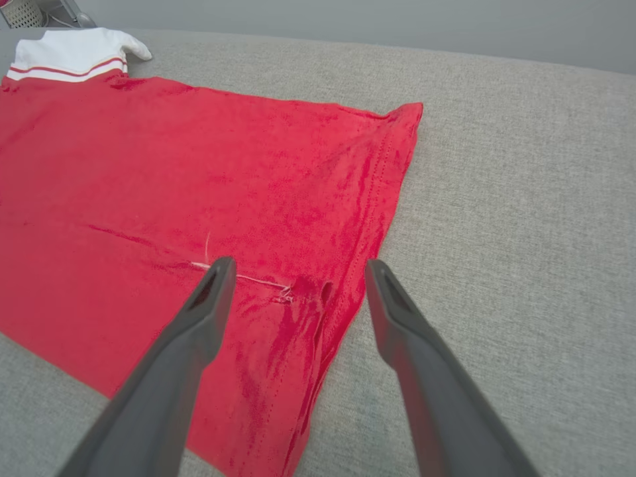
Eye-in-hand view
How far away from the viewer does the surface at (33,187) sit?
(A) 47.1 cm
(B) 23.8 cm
(B)
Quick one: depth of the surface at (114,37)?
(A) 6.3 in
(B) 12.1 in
(B)
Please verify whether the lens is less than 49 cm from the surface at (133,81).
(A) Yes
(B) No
(A)
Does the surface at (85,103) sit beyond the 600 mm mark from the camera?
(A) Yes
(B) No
(B)
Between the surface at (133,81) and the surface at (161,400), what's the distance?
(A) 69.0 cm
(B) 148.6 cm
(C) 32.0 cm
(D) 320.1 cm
(C)
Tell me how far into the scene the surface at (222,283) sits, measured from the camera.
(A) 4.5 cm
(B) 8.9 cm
(B)
